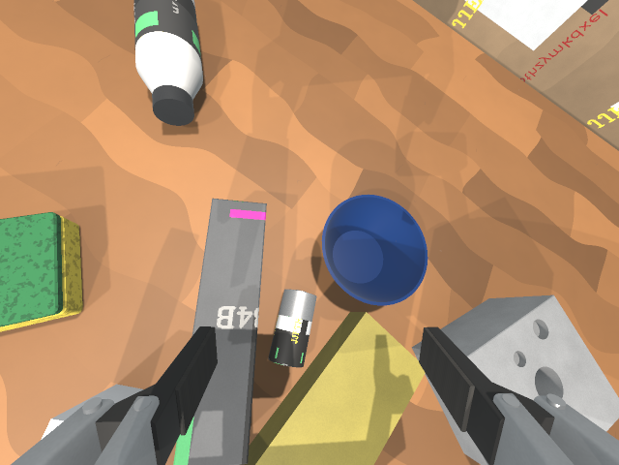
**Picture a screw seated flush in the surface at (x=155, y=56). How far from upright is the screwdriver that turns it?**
29°

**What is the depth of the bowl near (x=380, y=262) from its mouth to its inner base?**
0.036 m

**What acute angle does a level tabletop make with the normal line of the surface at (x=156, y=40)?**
82°

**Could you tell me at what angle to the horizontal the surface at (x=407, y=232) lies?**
67°

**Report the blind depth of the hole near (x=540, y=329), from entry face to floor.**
0.006 m

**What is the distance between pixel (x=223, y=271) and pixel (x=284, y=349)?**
0.067 m

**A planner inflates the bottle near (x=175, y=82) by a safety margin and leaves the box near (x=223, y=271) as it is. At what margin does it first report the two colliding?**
0.087 m

